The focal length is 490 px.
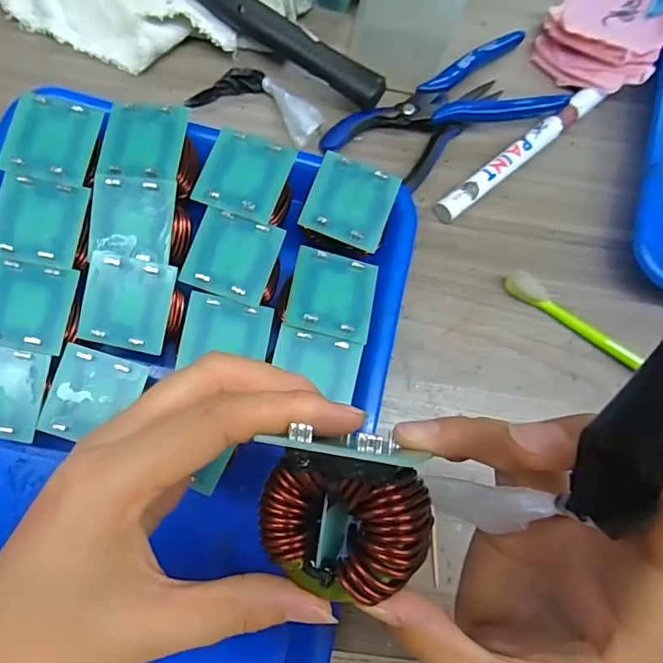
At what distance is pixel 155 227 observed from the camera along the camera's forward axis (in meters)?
0.255

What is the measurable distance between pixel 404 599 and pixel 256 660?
0.171 metres

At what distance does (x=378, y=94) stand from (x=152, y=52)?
0.145 metres

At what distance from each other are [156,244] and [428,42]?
203 millimetres

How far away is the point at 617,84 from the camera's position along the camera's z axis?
1.208 ft

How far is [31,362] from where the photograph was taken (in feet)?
0.754

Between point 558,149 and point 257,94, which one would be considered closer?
point 257,94

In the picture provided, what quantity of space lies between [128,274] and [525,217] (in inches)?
10.25

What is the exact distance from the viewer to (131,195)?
0.832 feet

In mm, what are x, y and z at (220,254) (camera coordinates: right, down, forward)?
(-61, -41, 262)

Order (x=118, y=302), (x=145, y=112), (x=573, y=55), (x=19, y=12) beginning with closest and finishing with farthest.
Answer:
1. (x=118, y=302)
2. (x=145, y=112)
3. (x=19, y=12)
4. (x=573, y=55)

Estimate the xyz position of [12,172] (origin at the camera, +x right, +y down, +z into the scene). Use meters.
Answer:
(-0.169, -0.083, 0.246)

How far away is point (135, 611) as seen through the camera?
0.411 feet

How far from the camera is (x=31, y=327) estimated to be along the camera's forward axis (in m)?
0.233

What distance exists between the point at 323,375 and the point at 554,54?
28.6cm

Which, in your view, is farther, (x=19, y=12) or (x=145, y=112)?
(x=19, y=12)

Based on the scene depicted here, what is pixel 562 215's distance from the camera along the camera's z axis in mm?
362

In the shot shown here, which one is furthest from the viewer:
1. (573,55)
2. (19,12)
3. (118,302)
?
(573,55)

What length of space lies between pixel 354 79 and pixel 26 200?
20.5cm

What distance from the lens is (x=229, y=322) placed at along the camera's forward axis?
0.834 ft

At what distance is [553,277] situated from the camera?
0.351 meters

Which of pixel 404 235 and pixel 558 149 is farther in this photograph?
pixel 558 149

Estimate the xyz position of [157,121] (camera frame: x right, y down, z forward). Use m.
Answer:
(-0.097, -0.114, 0.269)
